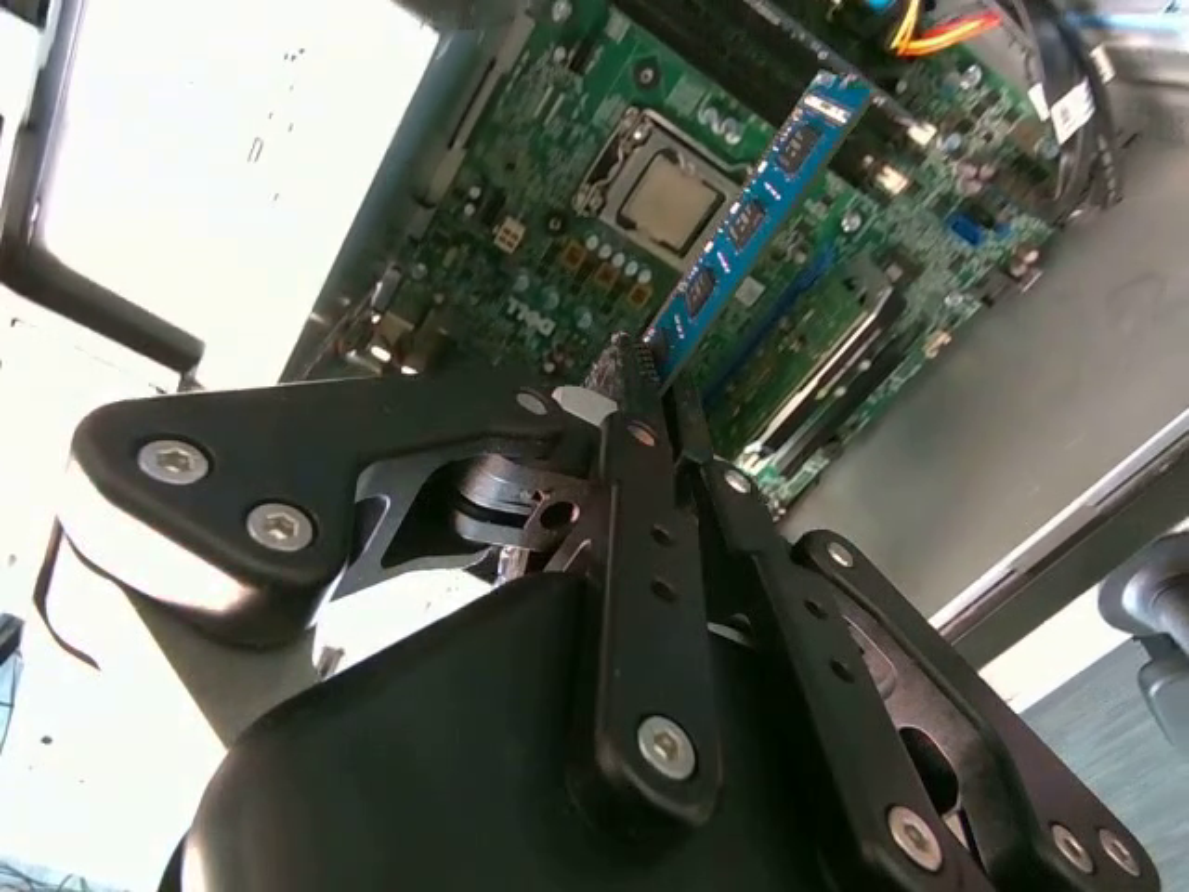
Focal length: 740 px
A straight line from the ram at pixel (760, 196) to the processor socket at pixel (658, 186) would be 19cm long.
